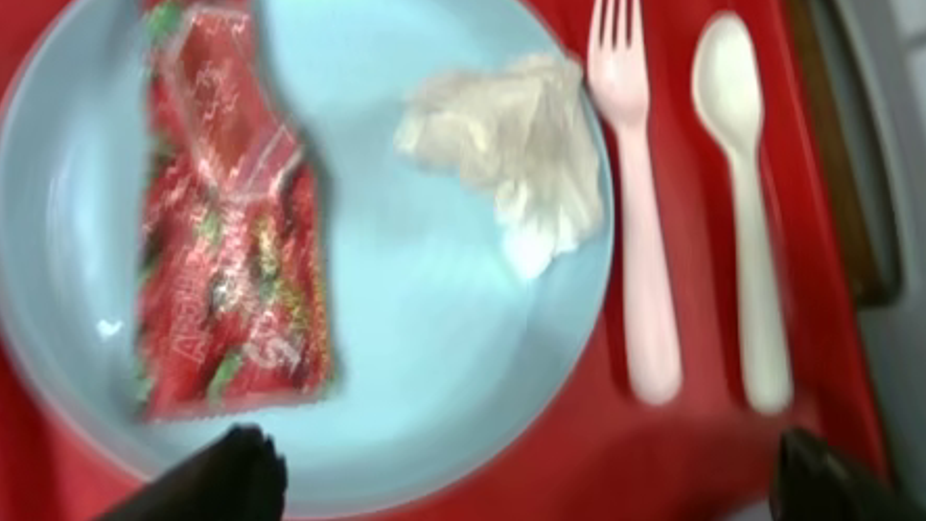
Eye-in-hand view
Which side of the image centre is crowded by the red crinkled wrapper, right or left? Answer in JSON. -> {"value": "left"}
What sign is the red crinkled wrapper's horizontal offset from centre if rightward counts as positive, positive or negative? Answer in JSON. -> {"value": "negative"}
